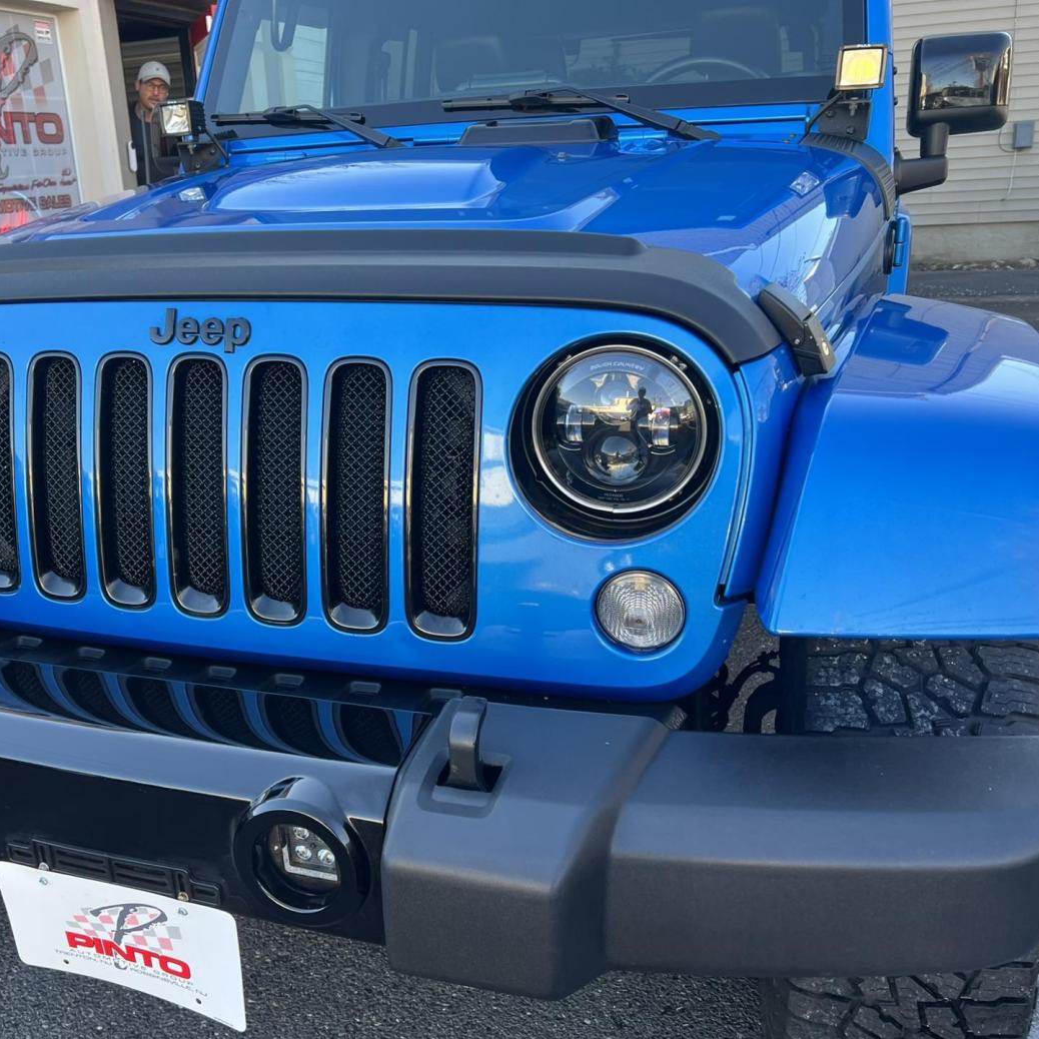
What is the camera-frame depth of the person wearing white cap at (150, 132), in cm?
307.2
